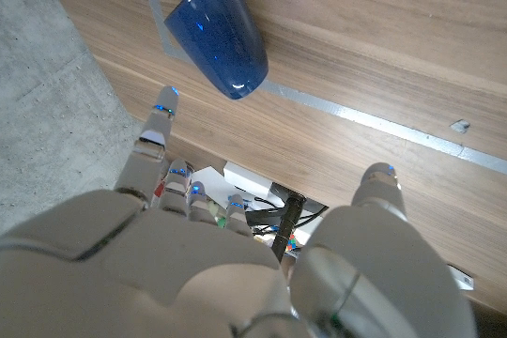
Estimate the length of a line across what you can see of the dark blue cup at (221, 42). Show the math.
Physical size ≈ 7.4 cm
Edges: (195, 62), (252, 19)
Size in pixels = √((252 − 195)² + (62 − 19)²) = 71 px
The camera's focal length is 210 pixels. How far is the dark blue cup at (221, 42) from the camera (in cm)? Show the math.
Distance = focal length × physical size ÷ size in pixels = 210 × 7.4 ÷ 71 = 21.9 cm
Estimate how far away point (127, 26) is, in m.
0.346
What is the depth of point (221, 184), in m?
0.785
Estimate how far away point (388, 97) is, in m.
0.253
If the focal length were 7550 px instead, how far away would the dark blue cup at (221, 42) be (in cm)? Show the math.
Distance = focal length × physical size ÷ size in pixels = 7550 × 7.4 ÷ 71 = 786.9 cm
